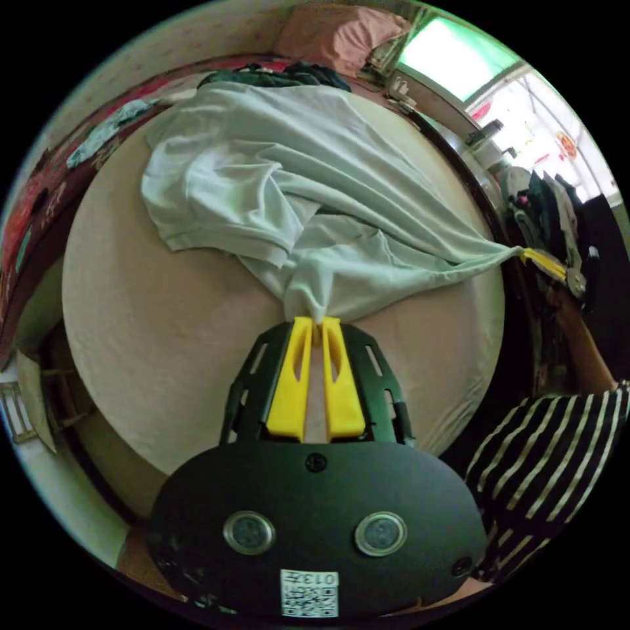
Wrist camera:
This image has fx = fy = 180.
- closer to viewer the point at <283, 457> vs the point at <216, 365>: the point at <283, 457>
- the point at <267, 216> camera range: 0.16 metres
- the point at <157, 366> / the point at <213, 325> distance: 0.08 metres
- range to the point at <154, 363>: 0.15 metres
